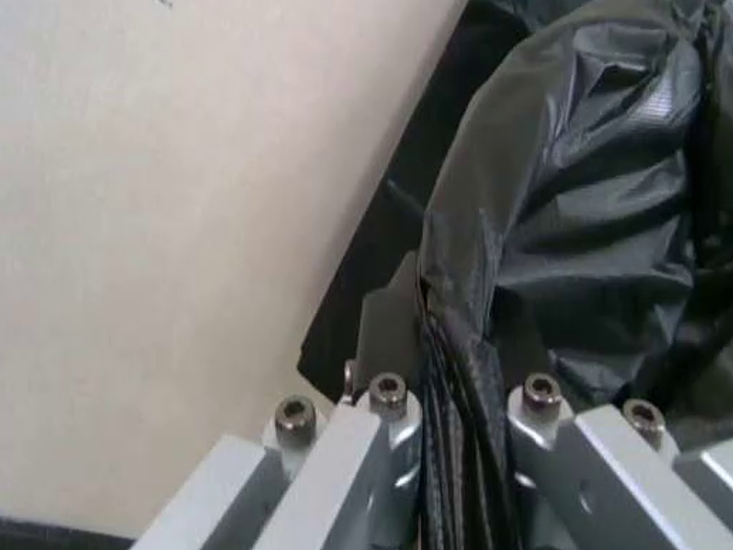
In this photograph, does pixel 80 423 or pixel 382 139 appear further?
pixel 80 423

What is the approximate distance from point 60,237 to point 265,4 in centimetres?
20.3

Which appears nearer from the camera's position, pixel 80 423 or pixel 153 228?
pixel 153 228

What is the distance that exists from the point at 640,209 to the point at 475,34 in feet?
0.611

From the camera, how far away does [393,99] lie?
0.347 m

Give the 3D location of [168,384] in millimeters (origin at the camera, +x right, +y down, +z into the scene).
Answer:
(-183, 77, 437)

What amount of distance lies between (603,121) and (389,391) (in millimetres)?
99

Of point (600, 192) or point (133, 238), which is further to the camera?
point (133, 238)

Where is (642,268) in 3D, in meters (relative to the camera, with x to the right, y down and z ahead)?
(0.094, -0.002, 0.149)

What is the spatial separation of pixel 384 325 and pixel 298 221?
28.2 cm

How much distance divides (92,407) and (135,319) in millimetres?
92

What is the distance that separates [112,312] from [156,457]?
146 mm

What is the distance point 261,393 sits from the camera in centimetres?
46.2

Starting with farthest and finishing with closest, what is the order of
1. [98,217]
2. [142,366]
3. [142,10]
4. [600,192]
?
[142,366], [98,217], [142,10], [600,192]

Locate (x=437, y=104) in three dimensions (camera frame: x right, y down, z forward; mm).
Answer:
(49, -87, 312)

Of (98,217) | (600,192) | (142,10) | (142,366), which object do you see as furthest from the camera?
(142,366)

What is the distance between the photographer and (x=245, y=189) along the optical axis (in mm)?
361

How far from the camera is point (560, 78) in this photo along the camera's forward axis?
12.8cm

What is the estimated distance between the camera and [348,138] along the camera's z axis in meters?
0.355

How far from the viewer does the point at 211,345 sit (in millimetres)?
424

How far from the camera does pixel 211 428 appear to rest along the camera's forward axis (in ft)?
1.548

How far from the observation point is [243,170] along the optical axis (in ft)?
1.162

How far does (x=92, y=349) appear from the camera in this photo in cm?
40.5
